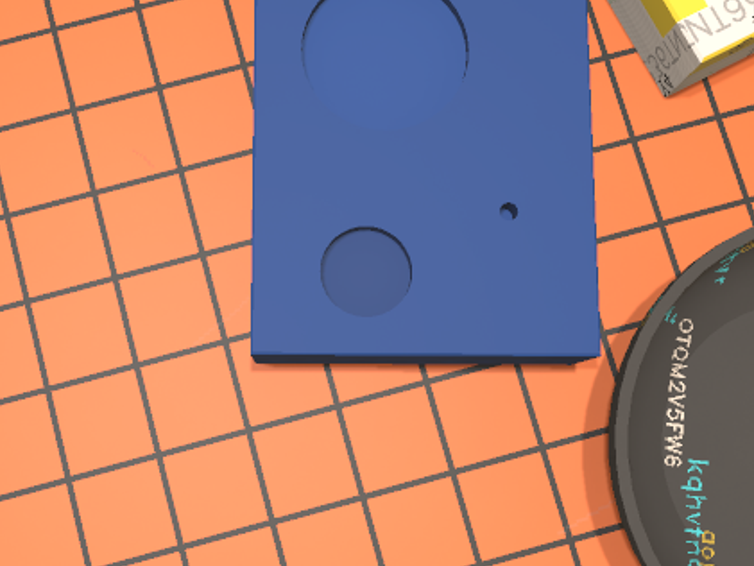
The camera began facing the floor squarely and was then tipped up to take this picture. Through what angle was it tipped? ~10°
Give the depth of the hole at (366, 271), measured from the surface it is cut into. ~4 millimetres
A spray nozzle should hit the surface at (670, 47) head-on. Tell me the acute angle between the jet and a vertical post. ~90°
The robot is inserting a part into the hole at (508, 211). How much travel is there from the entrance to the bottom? ~6 millimetres
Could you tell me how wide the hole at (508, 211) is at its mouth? ~4 millimetres
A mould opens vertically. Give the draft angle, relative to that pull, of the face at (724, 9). ~90°
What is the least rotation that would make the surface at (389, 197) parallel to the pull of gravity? ~90°
